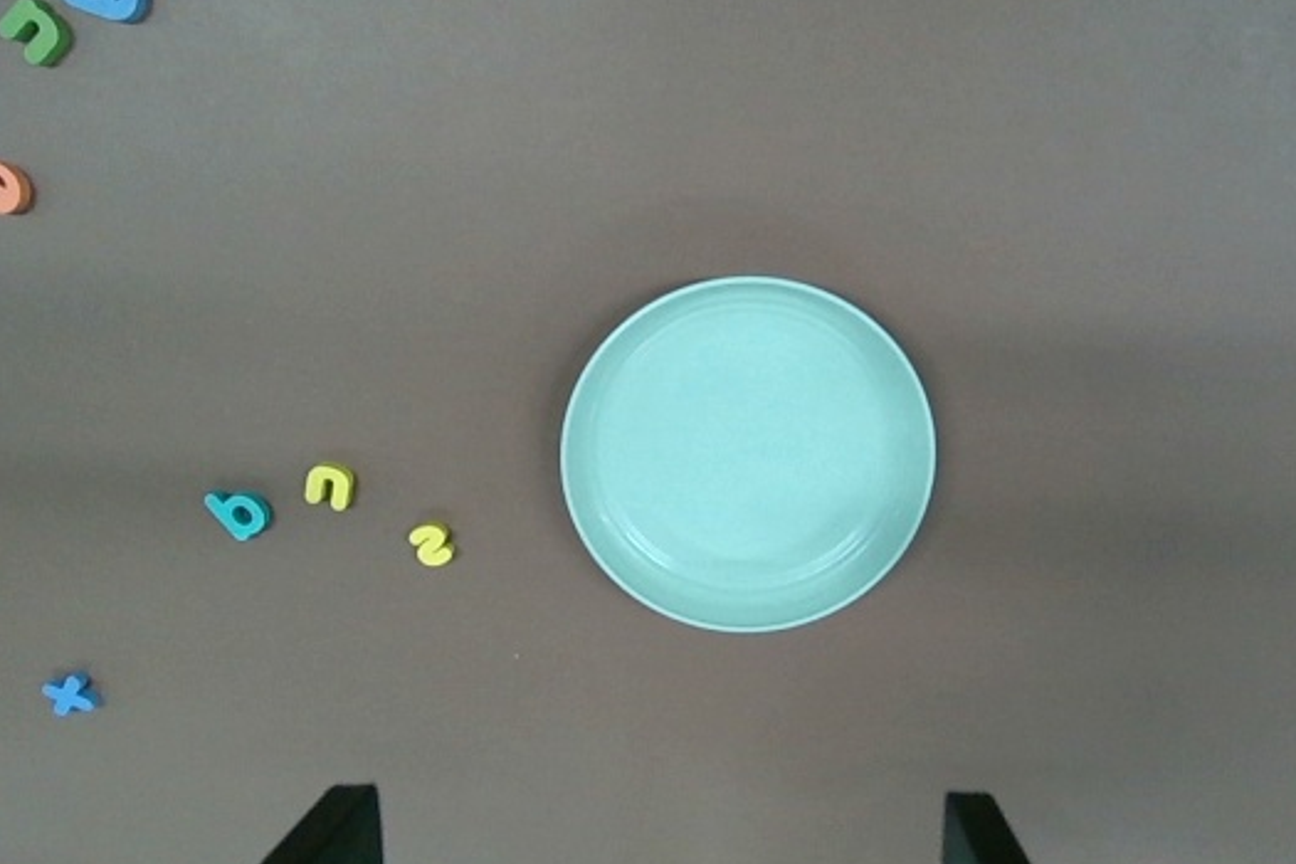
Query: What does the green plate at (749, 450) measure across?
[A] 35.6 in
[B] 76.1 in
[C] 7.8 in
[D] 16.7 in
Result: [C] 7.8 in
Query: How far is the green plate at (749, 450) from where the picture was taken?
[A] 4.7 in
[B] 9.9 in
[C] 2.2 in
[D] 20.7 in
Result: [D] 20.7 in
